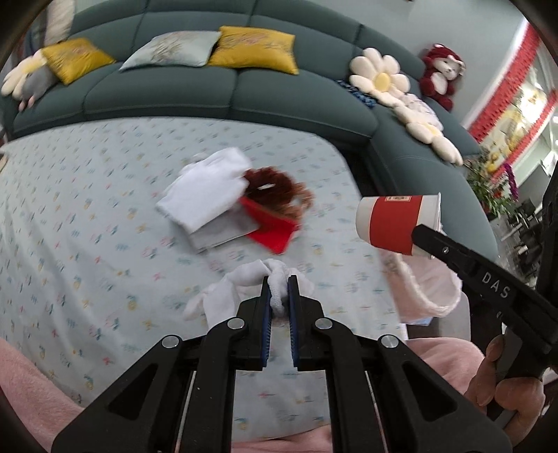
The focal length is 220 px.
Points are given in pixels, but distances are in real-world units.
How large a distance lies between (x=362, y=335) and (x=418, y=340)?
0.625 feet

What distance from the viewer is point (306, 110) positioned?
801 mm

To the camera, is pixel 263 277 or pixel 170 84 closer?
pixel 263 277

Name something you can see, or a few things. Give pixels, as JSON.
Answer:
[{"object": "white glove", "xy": [244, 289]}, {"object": "table", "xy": [87, 216]}]

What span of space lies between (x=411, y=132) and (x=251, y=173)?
0.97 metres

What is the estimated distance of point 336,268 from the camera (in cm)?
31.5

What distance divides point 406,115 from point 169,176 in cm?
115.1

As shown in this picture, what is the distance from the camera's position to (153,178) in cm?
31.0

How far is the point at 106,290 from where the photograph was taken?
198 millimetres

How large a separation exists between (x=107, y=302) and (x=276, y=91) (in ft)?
2.88

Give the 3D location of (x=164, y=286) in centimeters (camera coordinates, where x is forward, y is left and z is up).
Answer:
(23.1, 14.2, -7.5)

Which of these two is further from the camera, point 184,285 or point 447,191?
point 447,191

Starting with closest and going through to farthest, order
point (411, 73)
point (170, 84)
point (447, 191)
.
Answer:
point (170, 84) → point (447, 191) → point (411, 73)

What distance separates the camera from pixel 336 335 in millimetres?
68

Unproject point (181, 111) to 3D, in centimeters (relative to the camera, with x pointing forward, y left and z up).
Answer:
(69.5, 38.5, 45.4)

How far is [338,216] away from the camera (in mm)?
376

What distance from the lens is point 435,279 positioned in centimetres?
41.9

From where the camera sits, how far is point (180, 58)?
0.64 metres
